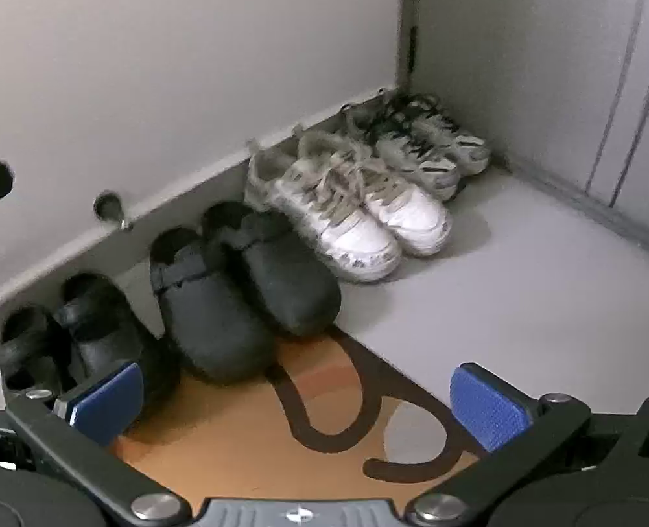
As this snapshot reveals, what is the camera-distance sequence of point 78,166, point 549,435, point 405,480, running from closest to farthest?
point 549,435
point 405,480
point 78,166

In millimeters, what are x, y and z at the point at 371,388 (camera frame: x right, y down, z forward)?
(57, 149, 570)

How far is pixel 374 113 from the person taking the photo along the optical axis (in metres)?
0.88

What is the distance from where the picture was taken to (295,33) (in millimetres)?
749

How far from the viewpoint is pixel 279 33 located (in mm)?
724

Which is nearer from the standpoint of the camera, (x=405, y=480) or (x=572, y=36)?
(x=405, y=480)

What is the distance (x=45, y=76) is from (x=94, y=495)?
1.973ft

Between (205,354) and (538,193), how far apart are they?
68.4 cm

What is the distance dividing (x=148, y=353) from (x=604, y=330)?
0.62 m

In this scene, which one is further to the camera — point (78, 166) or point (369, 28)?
point (369, 28)

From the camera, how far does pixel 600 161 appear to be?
2.530 ft

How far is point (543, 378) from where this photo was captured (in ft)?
1.87

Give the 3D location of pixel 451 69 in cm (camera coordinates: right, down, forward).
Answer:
(26.3, -39.6, 91.9)

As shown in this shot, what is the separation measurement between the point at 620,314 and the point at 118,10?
828mm

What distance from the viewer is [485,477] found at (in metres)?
0.07

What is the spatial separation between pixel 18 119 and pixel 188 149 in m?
0.28

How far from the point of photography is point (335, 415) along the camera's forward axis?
54.3 centimetres

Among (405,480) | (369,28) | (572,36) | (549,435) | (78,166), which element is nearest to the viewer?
(549,435)

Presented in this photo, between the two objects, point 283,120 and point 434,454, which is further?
point 283,120

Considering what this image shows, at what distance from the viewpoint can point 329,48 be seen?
0.82 meters

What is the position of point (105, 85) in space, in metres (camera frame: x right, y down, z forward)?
(-0.286, -0.235, 0.566)

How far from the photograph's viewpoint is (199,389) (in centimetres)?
57.0

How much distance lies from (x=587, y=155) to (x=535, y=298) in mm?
324
